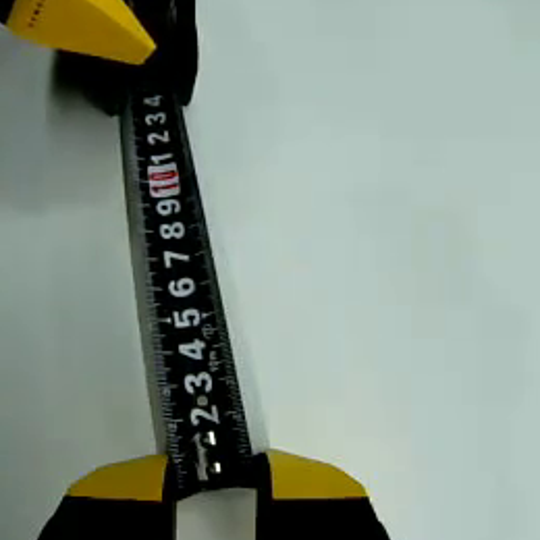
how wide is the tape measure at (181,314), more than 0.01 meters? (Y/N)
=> Y
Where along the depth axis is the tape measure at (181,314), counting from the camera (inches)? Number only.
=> 5
